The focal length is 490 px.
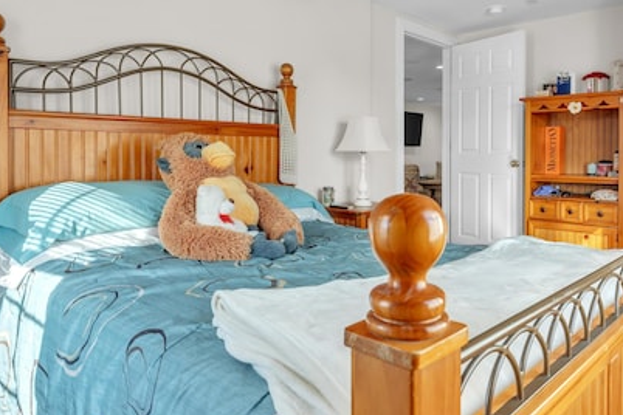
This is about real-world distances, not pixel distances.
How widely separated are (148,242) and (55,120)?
763 millimetres

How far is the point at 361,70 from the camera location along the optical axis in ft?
12.5

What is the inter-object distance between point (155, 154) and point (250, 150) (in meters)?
0.57

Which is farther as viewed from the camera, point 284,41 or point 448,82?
point 448,82

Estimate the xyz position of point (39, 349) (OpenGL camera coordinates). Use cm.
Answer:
(-77, -40, -158)

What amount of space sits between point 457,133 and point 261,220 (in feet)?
9.26

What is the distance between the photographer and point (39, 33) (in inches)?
92.6

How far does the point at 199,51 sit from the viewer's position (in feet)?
9.43

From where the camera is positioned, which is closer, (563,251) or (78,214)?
(563,251)

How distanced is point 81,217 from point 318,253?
3.00ft

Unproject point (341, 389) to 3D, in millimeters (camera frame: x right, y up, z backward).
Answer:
(47, -257, -713)

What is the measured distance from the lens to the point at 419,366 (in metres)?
0.45

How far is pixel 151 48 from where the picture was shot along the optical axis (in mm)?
2674

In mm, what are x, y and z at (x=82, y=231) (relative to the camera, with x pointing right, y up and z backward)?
(-849, -83, -2006)

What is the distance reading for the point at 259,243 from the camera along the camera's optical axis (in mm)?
1984

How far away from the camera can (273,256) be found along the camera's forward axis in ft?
6.37

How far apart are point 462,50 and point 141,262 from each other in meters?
3.59

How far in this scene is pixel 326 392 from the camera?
29.3 inches

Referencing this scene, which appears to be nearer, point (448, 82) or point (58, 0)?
point (58, 0)

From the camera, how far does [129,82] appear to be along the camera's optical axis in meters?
2.64

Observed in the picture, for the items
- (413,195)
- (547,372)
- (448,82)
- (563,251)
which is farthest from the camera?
(448,82)

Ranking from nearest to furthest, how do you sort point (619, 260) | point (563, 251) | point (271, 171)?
point (619, 260) → point (563, 251) → point (271, 171)

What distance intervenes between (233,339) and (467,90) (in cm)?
391
